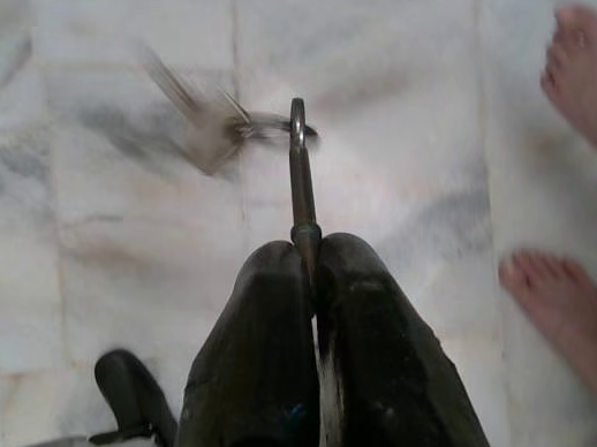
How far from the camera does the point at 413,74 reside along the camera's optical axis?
64.5 cm

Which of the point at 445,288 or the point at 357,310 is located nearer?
the point at 357,310

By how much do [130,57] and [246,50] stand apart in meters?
0.172

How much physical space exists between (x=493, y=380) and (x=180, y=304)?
437 millimetres

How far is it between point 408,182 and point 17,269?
1.898 feet

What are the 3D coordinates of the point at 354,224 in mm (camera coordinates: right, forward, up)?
(75, 638, -1)

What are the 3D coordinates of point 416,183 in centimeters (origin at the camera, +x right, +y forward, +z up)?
(16.0, 64.0, 5.5)

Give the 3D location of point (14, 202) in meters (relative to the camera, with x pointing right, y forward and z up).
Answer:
(-0.425, 0.659, 0.032)

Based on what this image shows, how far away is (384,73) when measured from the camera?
647 mm

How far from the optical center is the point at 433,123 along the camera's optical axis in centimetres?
64.1

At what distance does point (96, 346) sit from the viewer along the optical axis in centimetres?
64.1

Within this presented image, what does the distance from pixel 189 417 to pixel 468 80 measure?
2.193 feet

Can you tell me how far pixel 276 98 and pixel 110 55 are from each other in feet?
0.848

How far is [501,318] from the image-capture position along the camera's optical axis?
2.070ft

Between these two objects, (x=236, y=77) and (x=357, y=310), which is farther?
(x=236, y=77)

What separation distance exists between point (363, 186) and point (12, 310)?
542 mm

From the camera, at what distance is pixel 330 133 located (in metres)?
0.645

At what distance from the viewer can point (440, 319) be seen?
632mm

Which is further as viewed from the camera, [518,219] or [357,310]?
[518,219]

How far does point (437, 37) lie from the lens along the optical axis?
0.646m

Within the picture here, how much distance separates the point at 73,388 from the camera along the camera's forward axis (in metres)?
0.639
